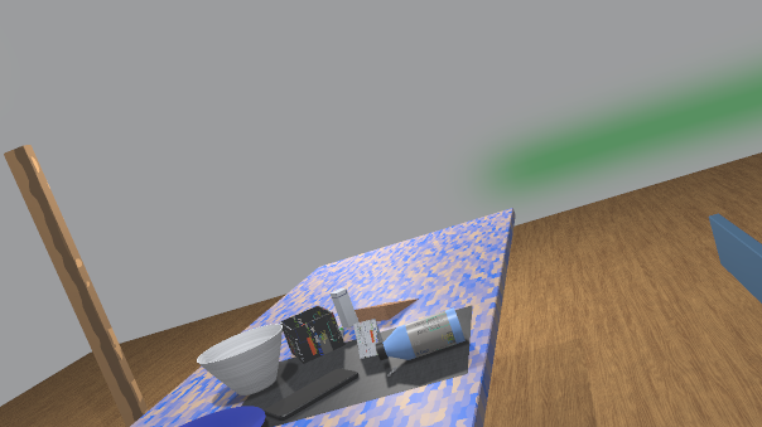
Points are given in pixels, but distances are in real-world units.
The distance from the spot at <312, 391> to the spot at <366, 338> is 151 millimeters.
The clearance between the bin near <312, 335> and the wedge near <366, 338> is 104 millimeters.
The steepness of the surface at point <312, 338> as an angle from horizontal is 90°.
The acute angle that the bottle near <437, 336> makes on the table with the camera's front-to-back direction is 88°.
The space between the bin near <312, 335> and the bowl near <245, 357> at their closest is 20 millimeters.
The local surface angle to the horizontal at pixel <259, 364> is 62°.
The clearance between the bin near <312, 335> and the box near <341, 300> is 40 millimeters.
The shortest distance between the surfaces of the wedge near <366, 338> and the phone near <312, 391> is 50 millimeters.
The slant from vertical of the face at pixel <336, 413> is 90°.
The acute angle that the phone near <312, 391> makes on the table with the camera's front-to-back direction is 57°.
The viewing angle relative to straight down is 84°.
